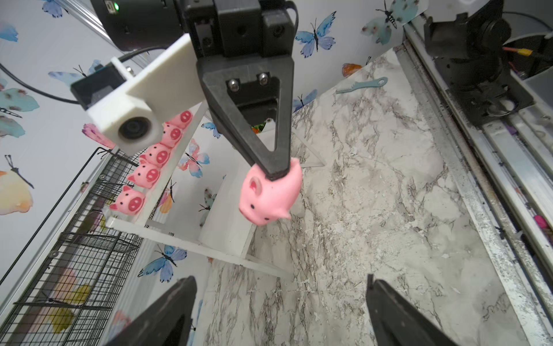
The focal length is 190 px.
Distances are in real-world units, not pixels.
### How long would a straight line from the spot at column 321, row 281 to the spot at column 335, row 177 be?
approx. 229mm

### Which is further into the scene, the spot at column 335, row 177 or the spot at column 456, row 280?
the spot at column 335, row 177

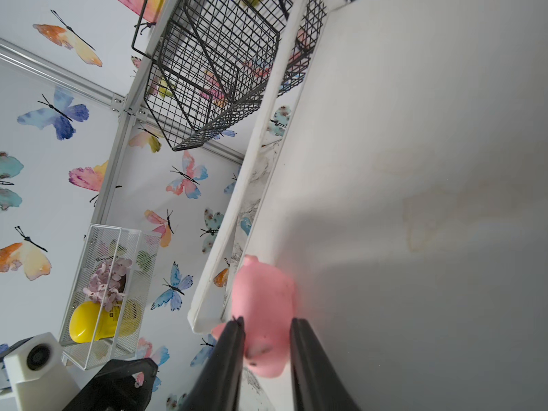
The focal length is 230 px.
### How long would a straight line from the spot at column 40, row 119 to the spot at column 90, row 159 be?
approx. 125mm

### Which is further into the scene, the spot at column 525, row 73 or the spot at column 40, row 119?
the spot at column 40, row 119

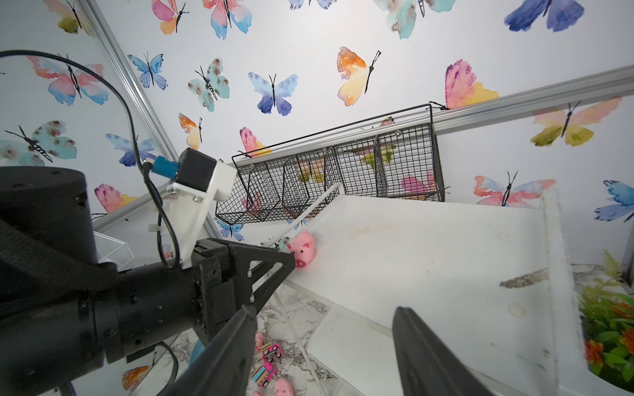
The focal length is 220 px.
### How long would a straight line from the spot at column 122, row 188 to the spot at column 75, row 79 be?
approx. 292mm

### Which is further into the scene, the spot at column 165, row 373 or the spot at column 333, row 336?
the spot at column 165, row 373

